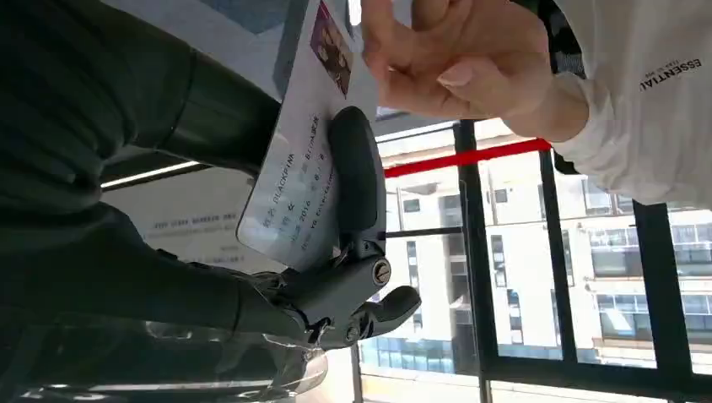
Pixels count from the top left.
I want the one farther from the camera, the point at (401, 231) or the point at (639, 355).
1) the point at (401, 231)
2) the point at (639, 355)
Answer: 1
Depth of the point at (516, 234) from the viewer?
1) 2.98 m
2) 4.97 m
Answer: 1
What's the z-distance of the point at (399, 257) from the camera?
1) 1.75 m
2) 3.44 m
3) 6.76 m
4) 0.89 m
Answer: 2
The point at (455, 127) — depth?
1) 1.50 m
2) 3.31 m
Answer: 2
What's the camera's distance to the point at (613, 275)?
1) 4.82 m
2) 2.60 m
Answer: 2
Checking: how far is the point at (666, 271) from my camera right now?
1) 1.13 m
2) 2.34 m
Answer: 2
